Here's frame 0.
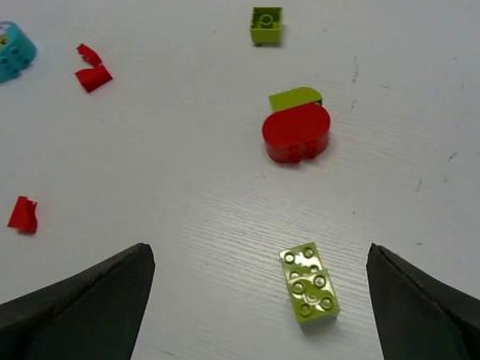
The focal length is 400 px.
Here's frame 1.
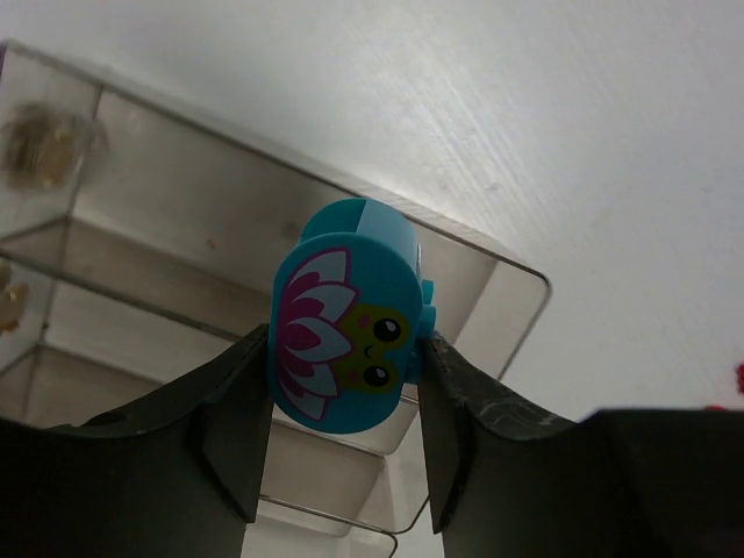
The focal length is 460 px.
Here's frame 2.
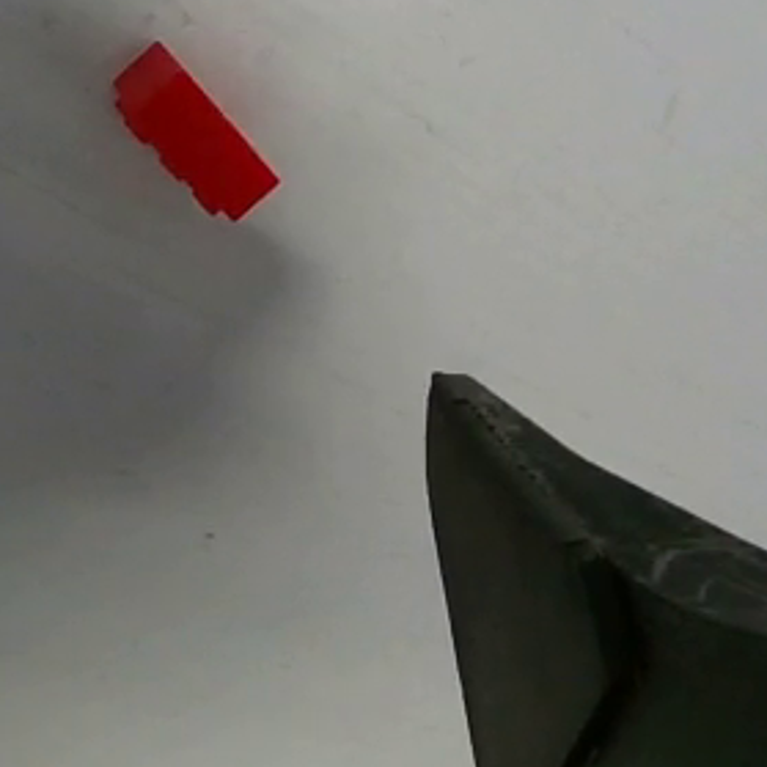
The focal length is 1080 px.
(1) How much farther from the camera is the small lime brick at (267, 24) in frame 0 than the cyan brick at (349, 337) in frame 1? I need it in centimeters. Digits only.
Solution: 30.0
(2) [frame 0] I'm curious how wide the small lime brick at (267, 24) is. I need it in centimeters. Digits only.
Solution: 3.4
